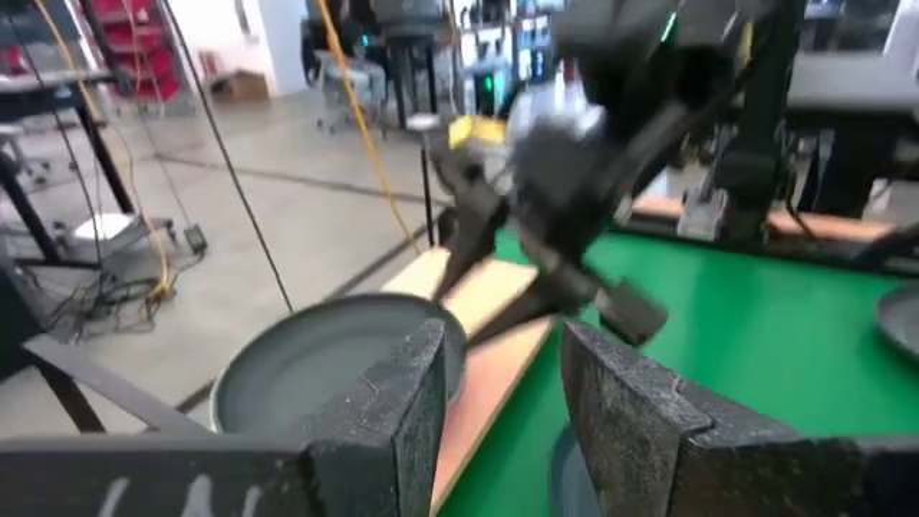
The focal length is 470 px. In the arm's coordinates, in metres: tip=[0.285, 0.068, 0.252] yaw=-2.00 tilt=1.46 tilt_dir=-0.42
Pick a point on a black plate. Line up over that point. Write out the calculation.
Black plate: at (572, 496)
Spot straight below the gripper: below the picture
Error right in the picture: about 0.060 m
Error up in the picture: about 0.148 m
Picture right, in the arm's axes = (cos(yaw), sin(yaw)) = (cos(-2.00), sin(-2.00)) = (-0.416, -0.909)
Picture up, in the arm's axes = (-sin(yaw), cos(yaw)) = (0.909, -0.416)
Move = error right * picture right + error up * picture up = 0.060 * (-0.416, -0.909) + 0.148 * (0.909, -0.416) = (0.110, -0.116) m
New position = tip + move = (0.285, 0.068) + (0.110, -0.116) = (0.395, -0.048) m
Distance to move = sqrt(0.110^2 + (-0.116)^2) = 0.160 m
Lined up to begin with (within 0.02 m)? 0.160 >= 0.02, so no
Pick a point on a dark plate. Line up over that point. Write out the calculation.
Dark plate: at (320, 346)
Spot straight below the gripper: below the picture
Error right in the picture: about -0.149 m
Error up in the picture: about 0.249 m
Picture right, in the arm's axes = (cos(yaw), sin(yaw)) = (cos(-2.00), sin(-2.00)) = (-0.416, -0.909)
Picture up, in the arm's axes = (-sin(yaw), cos(yaw)) = (0.909, -0.416)
Move = error right * picture right + error up * picture up = -0.149 * (-0.416, -0.909) + 0.249 * (0.909, -0.416) = (0.288, 0.032) m
New position = tip + move = (0.285, 0.068) + (0.288, 0.032) = (0.573, 0.100) m
Distance to move = sqrt(0.288^2 + 0.032^2) = 0.290 m
Lined up to begin with (within 0.02 m)? 0.290 >= 0.02, so no
